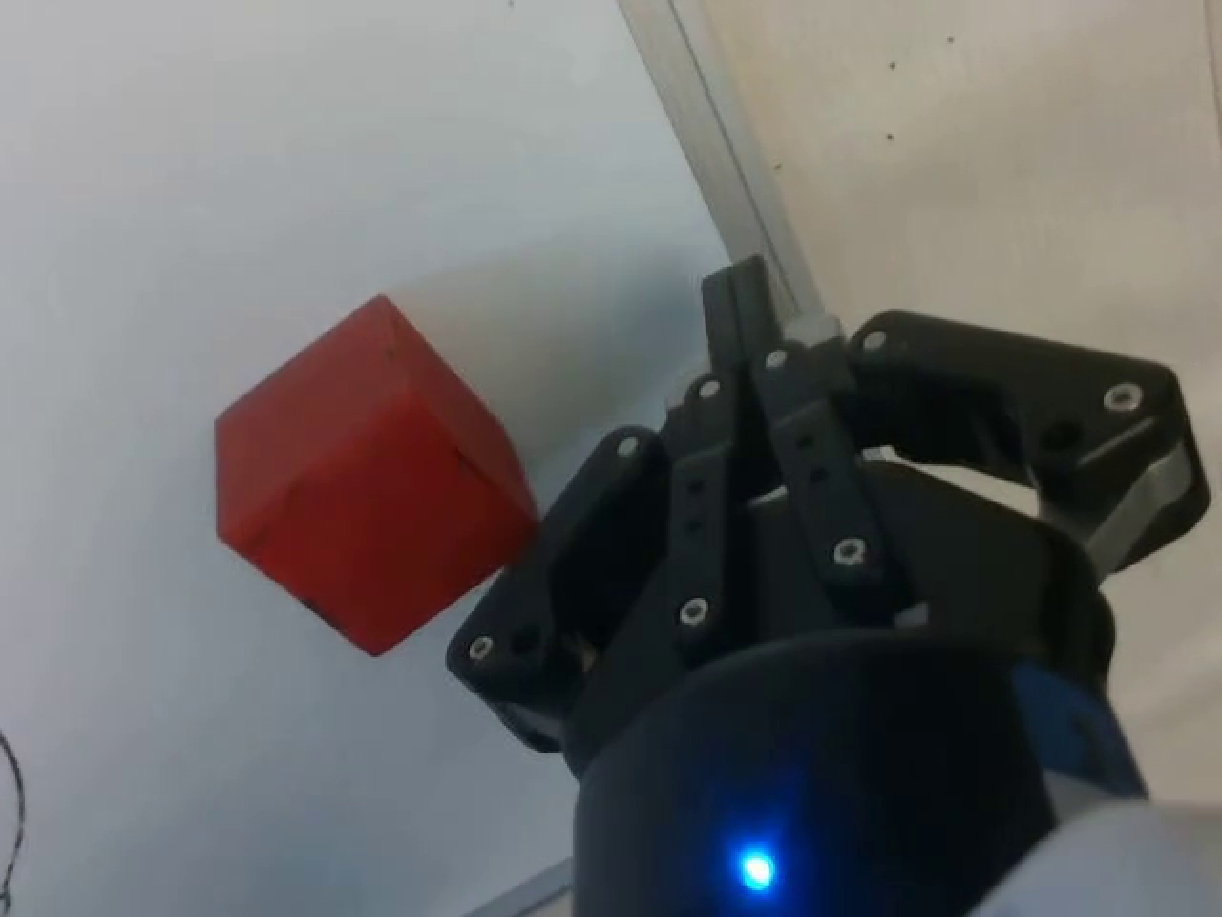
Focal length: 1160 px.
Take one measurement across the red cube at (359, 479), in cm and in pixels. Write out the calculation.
Real size ≈ 6.7 cm
Edge pixels: (275, 371), (453, 600)
Size in pixels = sqrt((453 - 275)^2 + (600 - 371)^2) = 290 px
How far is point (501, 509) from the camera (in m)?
0.25
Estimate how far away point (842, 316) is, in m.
0.31
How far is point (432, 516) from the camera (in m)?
0.24
